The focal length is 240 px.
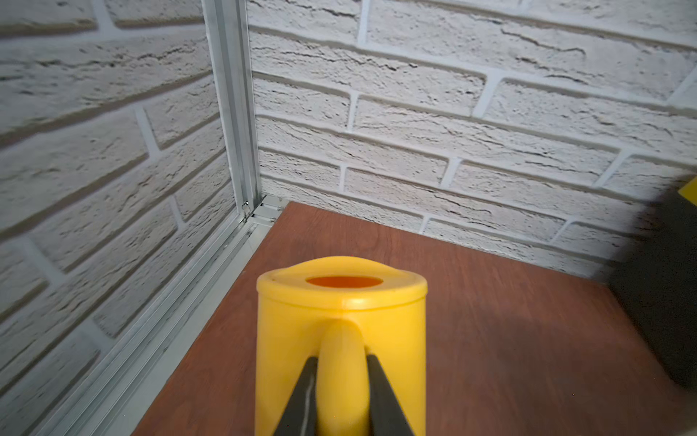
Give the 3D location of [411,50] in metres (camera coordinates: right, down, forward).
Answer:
(0.075, -0.178, 0.268)

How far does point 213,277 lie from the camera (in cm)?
31.0

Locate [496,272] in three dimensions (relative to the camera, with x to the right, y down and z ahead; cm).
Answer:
(22.1, 6.4, 35.1)

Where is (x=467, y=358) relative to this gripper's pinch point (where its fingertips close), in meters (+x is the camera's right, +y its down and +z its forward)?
(0.130, 0.081, 0.161)

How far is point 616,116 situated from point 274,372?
1.332ft

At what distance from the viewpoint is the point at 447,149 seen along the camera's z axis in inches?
12.66

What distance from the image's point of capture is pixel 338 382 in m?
0.058

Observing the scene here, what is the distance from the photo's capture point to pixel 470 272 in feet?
1.133

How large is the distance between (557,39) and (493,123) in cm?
8.3

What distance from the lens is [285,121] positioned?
0.343m

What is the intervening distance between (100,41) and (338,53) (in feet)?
0.688

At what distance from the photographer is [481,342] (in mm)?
272

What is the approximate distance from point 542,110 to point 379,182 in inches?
8.04

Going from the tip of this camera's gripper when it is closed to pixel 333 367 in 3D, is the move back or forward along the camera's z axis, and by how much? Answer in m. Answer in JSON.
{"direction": "back", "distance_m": 0.034}

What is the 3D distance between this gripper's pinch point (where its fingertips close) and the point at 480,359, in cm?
23.2

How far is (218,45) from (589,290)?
570mm

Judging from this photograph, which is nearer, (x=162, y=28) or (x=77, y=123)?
(x=77, y=123)

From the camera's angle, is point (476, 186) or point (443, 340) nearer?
point (443, 340)

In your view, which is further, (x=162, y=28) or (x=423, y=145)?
(x=423, y=145)

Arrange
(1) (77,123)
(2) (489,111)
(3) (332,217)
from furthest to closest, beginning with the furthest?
(3) (332,217) → (2) (489,111) → (1) (77,123)

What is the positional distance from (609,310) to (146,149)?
0.580 meters

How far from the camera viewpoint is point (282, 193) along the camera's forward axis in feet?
1.365

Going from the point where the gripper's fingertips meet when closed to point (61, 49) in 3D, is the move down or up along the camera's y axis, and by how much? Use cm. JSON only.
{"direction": "up", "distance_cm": 15.9}

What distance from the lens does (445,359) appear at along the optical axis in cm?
25.3

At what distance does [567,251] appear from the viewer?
37.6 cm

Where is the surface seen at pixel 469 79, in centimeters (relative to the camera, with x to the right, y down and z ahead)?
(14.1, -15.2, 27.3)

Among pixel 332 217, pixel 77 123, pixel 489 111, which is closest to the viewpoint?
pixel 77 123
